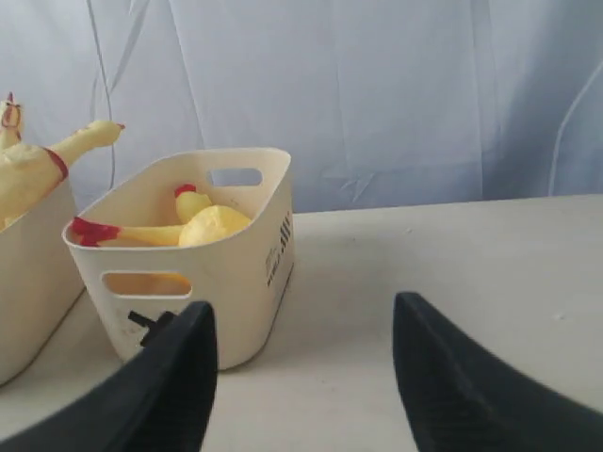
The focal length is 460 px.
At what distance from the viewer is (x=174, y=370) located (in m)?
0.087

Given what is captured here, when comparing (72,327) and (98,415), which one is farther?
(72,327)

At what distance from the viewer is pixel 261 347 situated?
446 millimetres

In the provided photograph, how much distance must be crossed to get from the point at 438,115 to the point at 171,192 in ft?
1.387

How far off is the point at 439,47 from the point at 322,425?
1.788 ft

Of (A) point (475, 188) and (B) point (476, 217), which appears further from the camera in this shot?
(A) point (475, 188)

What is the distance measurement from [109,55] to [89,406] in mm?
803

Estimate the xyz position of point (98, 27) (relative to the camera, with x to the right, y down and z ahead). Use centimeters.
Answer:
(-32.5, -28.8, 75.3)

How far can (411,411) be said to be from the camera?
10.7 cm

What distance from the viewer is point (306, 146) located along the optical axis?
0.789m

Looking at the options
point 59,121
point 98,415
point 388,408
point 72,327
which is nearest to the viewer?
point 98,415

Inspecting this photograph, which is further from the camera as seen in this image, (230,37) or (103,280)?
(230,37)

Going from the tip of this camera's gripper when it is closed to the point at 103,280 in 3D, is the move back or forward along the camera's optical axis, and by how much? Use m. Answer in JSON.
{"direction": "forward", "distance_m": 0.275}

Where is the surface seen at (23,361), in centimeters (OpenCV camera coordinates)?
(-27.4, 15.3, 46.3)

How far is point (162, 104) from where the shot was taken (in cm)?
79.6

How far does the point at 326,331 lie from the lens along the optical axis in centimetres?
45.9

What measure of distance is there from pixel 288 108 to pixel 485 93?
303mm

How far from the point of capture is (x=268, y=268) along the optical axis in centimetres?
44.3

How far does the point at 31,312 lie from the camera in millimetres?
477

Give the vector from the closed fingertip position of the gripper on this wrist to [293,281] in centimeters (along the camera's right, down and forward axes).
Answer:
(-1.0, 5.4, 42.7)

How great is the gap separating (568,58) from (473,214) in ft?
0.856

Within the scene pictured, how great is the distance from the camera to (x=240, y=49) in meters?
0.730

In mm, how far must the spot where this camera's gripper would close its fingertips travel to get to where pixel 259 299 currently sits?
311

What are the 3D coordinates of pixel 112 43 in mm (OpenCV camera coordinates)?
(-305, -265, 761)

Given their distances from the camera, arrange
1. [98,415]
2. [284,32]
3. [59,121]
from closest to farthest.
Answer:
1. [98,415]
2. [284,32]
3. [59,121]

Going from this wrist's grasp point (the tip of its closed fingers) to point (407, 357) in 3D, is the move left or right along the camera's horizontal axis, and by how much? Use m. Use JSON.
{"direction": "right", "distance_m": 0.023}

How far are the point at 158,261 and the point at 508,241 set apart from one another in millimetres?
416
